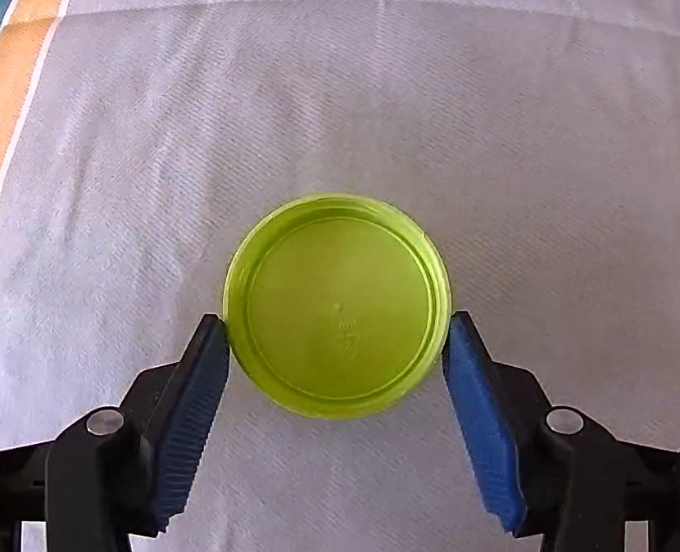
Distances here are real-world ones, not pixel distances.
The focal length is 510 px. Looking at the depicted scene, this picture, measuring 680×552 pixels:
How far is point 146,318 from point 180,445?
0.101 m

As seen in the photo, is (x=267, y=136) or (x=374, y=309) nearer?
(x=374, y=309)

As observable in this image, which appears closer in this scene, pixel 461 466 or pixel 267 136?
pixel 461 466

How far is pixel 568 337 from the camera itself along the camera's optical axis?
0.490ft

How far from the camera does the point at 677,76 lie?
154 millimetres

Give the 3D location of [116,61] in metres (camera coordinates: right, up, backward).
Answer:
(-0.104, 0.097, -0.202)

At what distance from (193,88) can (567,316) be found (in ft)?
0.544

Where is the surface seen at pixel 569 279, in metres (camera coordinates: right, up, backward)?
(0.074, -0.003, -0.152)

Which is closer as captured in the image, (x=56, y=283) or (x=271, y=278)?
(x=271, y=278)

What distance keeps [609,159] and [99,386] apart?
0.671ft

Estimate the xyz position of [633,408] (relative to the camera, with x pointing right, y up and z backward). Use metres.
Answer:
(0.095, -0.046, -0.141)

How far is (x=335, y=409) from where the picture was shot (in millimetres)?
122

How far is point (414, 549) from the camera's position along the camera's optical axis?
146mm

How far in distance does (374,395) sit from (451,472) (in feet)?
0.167

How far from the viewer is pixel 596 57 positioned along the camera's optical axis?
16.2 cm

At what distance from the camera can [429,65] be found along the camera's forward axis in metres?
0.173

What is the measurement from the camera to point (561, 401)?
0.146 meters

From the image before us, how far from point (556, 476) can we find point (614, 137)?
13.1 centimetres

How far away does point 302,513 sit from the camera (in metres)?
0.155

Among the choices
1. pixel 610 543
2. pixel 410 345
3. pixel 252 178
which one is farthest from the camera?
pixel 252 178

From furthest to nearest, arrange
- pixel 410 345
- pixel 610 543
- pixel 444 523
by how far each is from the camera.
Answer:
pixel 444 523, pixel 410 345, pixel 610 543

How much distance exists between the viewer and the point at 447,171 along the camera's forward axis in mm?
166

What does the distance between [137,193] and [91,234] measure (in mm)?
27
